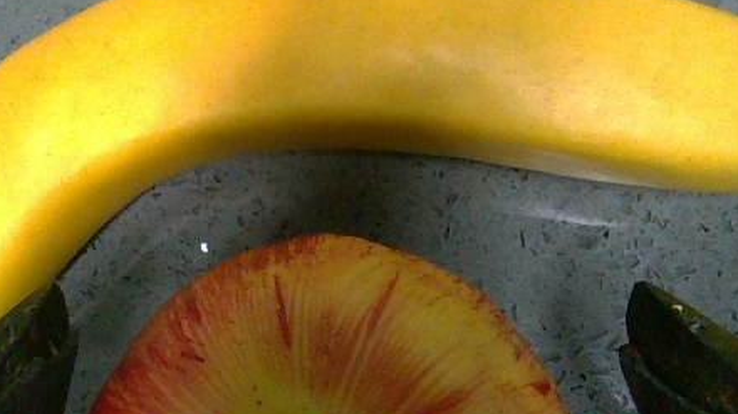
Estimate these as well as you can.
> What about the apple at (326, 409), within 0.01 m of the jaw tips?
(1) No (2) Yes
1
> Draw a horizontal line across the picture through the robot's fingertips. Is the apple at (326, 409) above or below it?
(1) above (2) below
2
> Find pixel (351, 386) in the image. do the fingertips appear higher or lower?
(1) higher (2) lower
1
